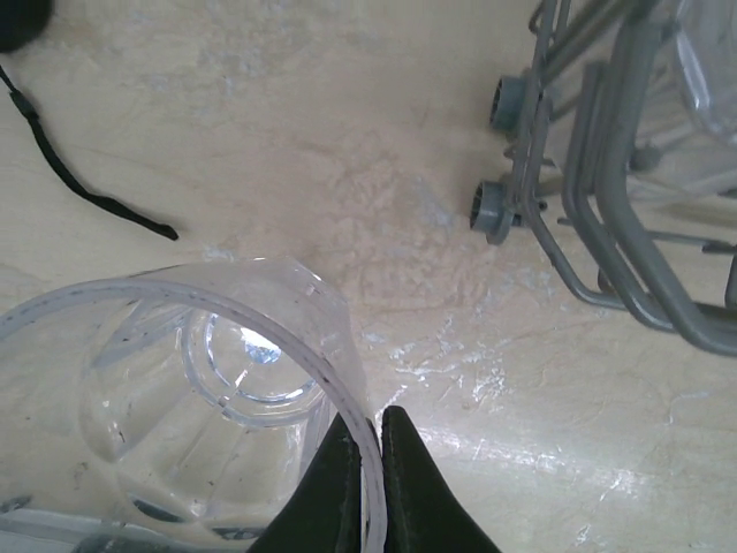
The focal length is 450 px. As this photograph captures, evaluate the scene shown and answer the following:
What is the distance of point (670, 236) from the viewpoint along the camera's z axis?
0.777 feet

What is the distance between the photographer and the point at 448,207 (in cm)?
24.6

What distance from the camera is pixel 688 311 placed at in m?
0.091

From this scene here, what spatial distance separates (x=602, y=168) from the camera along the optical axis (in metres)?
0.091

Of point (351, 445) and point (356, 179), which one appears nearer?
point (351, 445)

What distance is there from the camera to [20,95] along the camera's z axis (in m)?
0.251

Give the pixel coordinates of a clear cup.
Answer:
[173, 392]

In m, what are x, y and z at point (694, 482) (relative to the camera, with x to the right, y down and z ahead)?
(0.183, 0.115, 0.246)

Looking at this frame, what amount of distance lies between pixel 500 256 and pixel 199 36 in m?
0.207

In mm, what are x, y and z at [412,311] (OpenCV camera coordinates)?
(27, 21, 249)

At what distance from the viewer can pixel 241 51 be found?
248 millimetres

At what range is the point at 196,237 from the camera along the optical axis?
10.00 inches

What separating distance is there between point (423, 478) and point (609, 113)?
0.079m

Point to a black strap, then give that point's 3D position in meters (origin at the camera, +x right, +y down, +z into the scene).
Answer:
(92,196), at (-0.155, -0.044, 0.254)

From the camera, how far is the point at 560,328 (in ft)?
0.805

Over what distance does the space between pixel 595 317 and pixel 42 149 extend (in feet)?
1.058

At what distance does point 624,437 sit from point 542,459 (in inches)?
1.83

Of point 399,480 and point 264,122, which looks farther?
point 264,122
